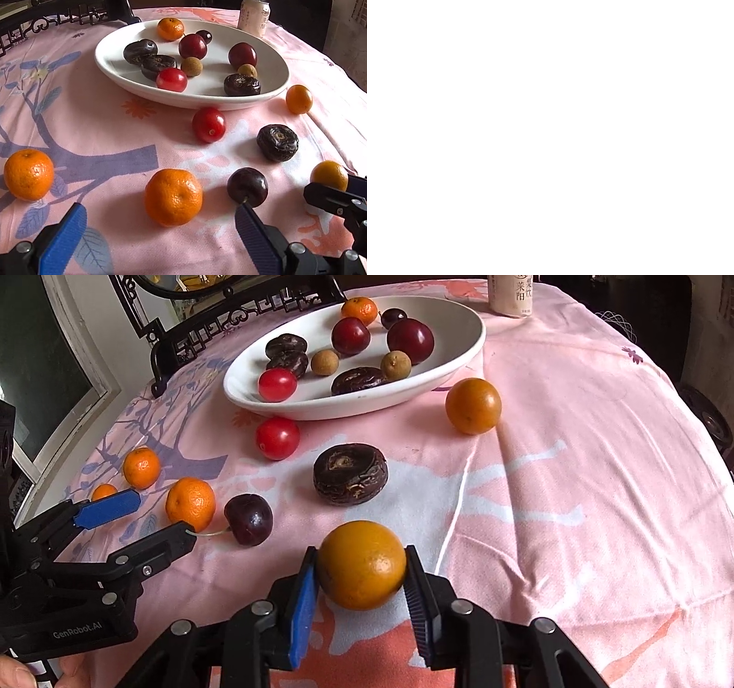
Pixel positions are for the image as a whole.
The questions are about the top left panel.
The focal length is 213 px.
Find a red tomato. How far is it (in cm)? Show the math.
Pixel: (209, 124)
Edges: (204, 107), (212, 142)
Size in pixels = sqrt((212 - 204)^2 + (142 - 107)^2) = 36 px
Actual size: about 3.1 cm
Distance from the camera = focal length * actual size / size in pixels = 213 * 3.1 / 36 = 18.3 cm
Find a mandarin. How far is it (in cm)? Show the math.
Pixel: (172, 197)
Edges: (144, 197), (203, 197)
Size in pixels = 203 - 144 = 59 px
Actual size: about 3.7 cm
Distance from the camera = focal length * actual size / size in pixels = 213 * 3.7 / 59 = 13.4 cm
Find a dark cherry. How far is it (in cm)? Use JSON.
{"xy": [247, 187], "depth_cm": 13.5}
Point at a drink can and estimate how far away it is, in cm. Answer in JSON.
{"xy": [253, 16], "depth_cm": 34.9}
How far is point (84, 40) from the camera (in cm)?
35.0
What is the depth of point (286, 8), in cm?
136.1
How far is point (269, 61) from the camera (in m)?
0.26
